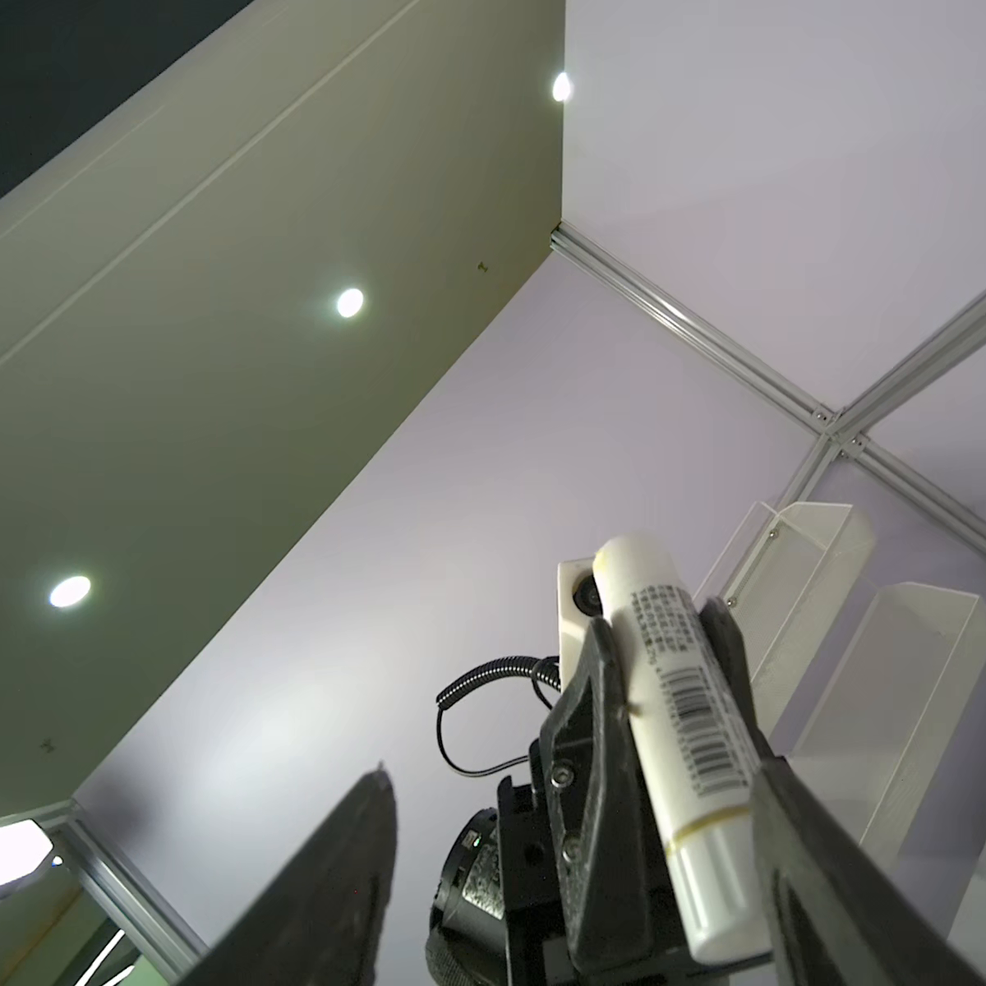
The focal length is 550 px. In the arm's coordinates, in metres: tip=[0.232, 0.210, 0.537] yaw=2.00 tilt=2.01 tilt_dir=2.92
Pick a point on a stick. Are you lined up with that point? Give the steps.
Stick: at (677, 726)
Going straight down, the gripper lands at: (725, 943)
Offset right in the picture: about 0.021 m (measured in the arm's xy plane; from this camera angle, the point appears left of the landing spot)
Offset up in the picture: about 0.021 m
Picture right, in the arm's axes = (cos(yaw), sin(yaw)) = (cos(2.00), sin(2.00)) = (-0.416, 0.909)
Picture up, in the arm's axes = (-sin(yaw), cos(yaw)) = (-0.909, -0.416)
Move = offset right * picture right + offset up * picture up = 0.021 * (-0.416, 0.909) + 0.021 * (-0.909, -0.416) = (-0.028, 0.010) m
Target = tip + move = (0.232, 0.210) + (-0.028, 0.010) = (0.204, 0.220) m
Distance to move = sqrt((-0.028)^2 + 0.010^2) = 0.030 m
Lined up (within 0.02 m)? 0.030 >= 0.02, so no
